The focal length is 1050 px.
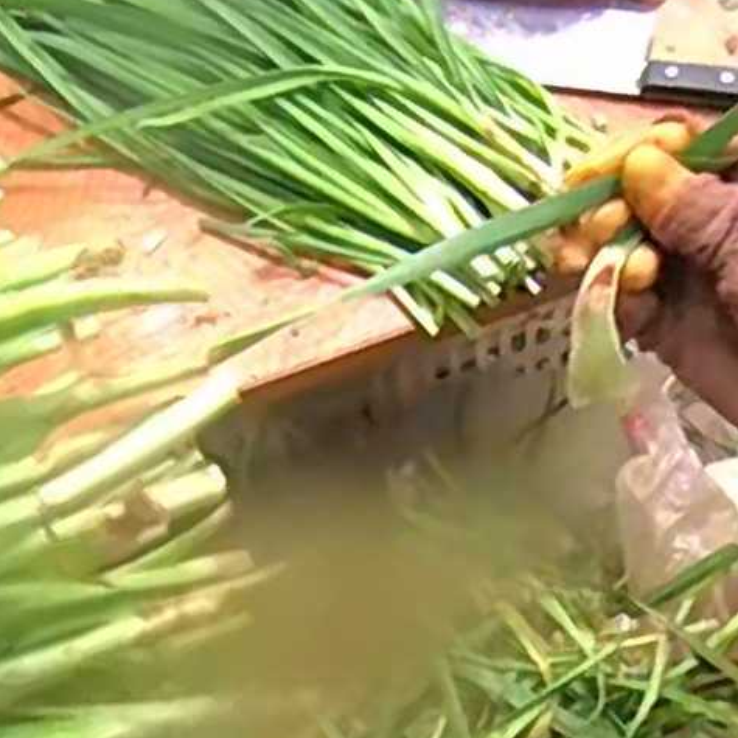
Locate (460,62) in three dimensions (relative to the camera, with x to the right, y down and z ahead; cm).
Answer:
(5.4, -18.2, 61.9)

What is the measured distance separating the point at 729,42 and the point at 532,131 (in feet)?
0.600

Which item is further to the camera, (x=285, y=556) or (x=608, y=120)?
(x=285, y=556)

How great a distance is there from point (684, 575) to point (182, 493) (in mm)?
389

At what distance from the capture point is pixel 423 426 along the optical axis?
0.766m

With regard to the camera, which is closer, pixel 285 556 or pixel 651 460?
pixel 651 460

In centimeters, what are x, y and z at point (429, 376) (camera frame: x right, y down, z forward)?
(4.4, 0.5, 76.4)

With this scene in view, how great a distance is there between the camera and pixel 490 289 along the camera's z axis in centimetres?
55.8

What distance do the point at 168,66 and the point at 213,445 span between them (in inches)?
10.04

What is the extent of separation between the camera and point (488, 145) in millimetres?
566

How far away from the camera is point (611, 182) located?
0.335m

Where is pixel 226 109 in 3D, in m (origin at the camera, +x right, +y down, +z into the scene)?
(-0.086, -0.157, 0.628)

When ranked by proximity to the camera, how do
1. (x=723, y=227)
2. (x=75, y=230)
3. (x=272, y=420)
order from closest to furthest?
(x=723, y=227) < (x=75, y=230) < (x=272, y=420)

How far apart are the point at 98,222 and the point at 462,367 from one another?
276mm

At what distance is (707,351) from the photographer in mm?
361

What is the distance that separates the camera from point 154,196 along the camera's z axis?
0.651 m

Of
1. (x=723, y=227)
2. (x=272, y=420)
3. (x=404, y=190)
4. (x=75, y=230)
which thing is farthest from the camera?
(x=272, y=420)

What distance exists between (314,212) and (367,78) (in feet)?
0.275

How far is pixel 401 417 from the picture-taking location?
765mm

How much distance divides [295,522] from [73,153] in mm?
295

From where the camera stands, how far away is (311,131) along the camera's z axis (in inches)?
23.73

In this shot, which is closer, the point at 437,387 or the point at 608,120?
the point at 608,120

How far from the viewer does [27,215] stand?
2.146 ft
